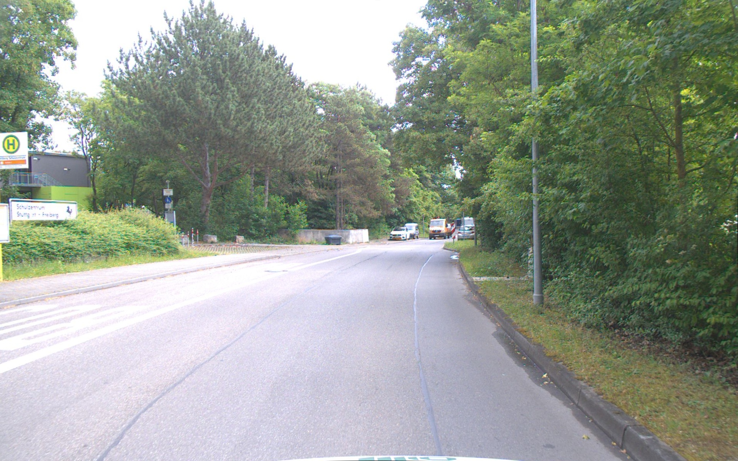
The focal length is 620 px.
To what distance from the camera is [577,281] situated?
32.1ft

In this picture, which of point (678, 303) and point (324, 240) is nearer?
point (678, 303)

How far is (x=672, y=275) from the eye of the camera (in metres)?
6.44

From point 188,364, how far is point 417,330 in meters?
3.52

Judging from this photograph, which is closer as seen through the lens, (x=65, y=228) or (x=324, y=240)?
(x=65, y=228)

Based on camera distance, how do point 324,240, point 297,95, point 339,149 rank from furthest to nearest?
point 339,149, point 324,240, point 297,95

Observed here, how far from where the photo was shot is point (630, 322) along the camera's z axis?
22.9 feet

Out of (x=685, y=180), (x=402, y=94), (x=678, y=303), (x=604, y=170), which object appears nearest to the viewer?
(x=678, y=303)

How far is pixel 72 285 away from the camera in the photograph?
47.1 ft

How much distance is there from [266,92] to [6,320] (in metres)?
28.5

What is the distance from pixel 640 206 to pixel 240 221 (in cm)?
3769

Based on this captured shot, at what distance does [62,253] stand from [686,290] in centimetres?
1765

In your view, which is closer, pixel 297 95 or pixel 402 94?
pixel 402 94

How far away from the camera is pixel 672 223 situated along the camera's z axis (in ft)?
20.2

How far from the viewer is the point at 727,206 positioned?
6.28 metres

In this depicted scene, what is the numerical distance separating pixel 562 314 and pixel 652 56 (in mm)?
4811

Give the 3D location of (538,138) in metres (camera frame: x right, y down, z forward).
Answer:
(2.28, -1.17, 8.67)

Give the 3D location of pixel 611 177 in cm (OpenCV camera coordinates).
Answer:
(279, -55, 732)

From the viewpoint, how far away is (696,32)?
5268 millimetres

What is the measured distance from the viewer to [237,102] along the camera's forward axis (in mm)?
35193

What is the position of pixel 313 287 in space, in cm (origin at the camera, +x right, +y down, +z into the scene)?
(-148, 139, 1493)

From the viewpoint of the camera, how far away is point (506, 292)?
40.1 ft

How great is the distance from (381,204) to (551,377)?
59.1 m
